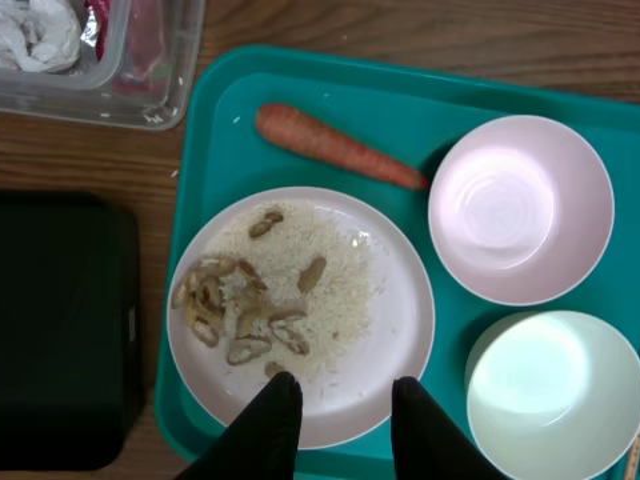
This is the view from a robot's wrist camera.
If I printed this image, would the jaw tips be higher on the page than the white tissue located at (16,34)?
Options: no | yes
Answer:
no
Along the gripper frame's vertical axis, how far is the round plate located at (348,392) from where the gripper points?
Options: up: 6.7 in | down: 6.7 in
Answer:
down: 6.7 in
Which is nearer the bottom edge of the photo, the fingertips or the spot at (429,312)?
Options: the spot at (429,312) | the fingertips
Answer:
the fingertips
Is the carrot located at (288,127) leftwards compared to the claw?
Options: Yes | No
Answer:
Yes
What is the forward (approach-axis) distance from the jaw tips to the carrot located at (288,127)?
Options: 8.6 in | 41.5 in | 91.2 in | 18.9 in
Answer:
8.6 in
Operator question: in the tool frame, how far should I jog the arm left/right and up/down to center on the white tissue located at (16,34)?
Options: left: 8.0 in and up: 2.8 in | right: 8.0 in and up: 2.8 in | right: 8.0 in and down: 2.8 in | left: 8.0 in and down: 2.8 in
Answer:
left: 8.0 in and up: 2.8 in
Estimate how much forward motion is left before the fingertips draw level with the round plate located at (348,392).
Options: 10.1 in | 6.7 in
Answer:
6.7 in
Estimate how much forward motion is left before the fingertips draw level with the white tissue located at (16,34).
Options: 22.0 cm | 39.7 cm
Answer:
22.0 cm
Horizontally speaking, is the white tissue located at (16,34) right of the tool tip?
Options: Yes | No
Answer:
No
